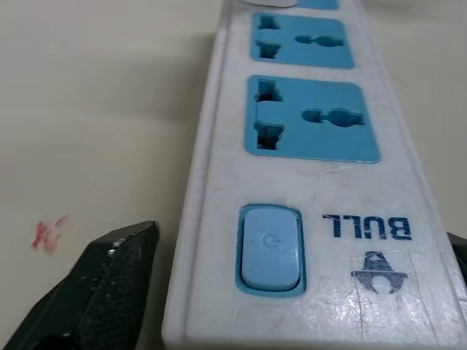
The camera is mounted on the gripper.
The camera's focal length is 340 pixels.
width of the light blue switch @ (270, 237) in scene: 12mm
